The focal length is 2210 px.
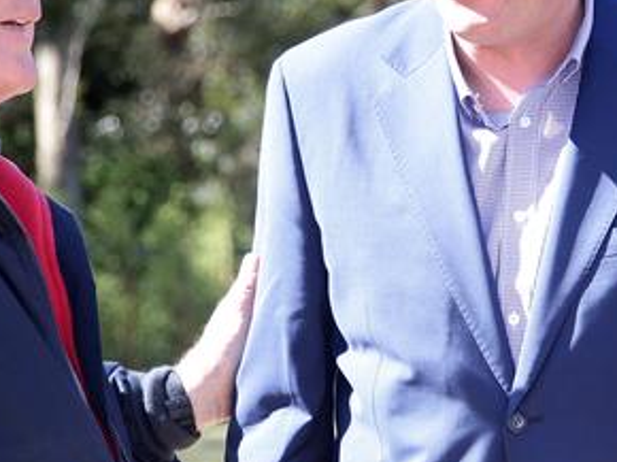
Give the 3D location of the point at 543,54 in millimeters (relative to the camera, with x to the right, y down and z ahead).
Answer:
(363, -273, 3423)

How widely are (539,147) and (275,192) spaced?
43cm

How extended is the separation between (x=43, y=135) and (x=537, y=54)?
20.5m

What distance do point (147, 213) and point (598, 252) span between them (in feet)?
59.0

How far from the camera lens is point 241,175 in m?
24.8

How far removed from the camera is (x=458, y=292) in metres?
3.24

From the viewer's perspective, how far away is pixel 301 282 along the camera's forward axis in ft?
11.2

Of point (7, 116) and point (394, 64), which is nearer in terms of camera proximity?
point (394, 64)

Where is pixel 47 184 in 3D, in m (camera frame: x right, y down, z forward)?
(-2.58, -0.46, 21.79)

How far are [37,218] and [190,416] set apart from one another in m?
0.49

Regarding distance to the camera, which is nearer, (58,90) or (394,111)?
(394,111)

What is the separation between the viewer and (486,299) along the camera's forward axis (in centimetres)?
323

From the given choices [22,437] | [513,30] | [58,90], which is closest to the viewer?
[22,437]

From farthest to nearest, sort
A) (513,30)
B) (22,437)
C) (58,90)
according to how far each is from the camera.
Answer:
(58,90) > (513,30) > (22,437)

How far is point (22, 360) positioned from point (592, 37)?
111 centimetres

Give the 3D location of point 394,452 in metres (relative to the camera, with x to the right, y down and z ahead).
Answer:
(0.13, 0.33, 3.30)

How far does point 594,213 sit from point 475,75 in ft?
1.14

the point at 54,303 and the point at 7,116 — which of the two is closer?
the point at 54,303

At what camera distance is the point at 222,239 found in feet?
60.9

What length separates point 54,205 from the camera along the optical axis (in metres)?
3.49

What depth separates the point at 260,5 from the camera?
962 inches

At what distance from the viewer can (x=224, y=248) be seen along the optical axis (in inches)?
729

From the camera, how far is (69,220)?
3.47 metres
